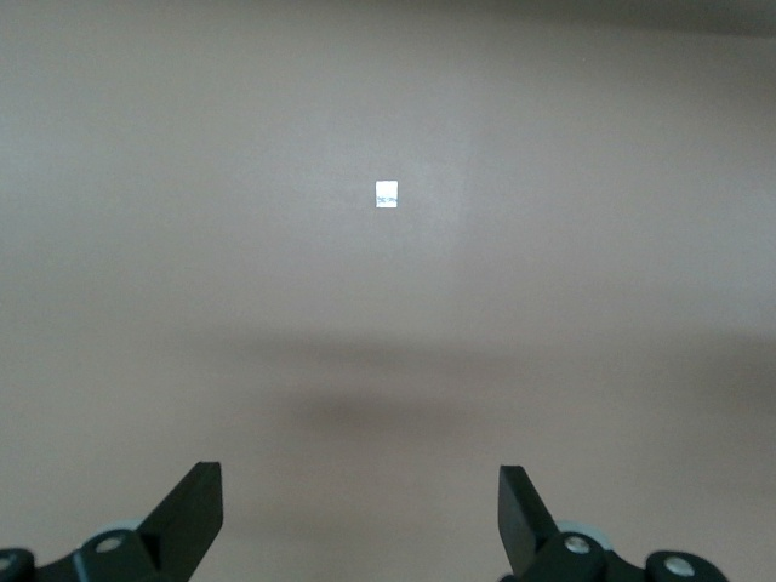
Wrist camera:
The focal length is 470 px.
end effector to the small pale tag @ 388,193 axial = 39.6 centimeters
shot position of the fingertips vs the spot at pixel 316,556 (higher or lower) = higher
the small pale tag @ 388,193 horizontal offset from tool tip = right: 0.6 centimeters
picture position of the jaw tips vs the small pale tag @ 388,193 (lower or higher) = lower
